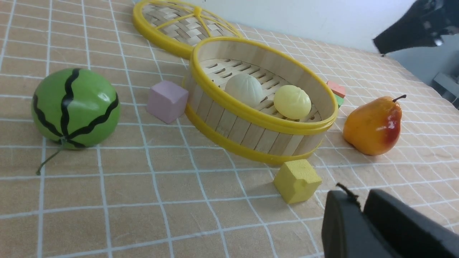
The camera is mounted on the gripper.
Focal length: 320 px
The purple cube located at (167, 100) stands 3.6 centimeters high.
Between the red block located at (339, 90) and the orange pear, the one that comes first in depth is the orange pear.
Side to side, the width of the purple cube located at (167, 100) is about 4.9 centimeters.
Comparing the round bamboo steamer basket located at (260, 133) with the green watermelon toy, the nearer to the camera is the green watermelon toy.
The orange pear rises 8.7 centimeters from the table.
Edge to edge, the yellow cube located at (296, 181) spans 4.8 centimeters.
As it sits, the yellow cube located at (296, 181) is 3.4 centimeters tall.
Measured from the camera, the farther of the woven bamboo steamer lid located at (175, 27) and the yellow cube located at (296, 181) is the woven bamboo steamer lid.
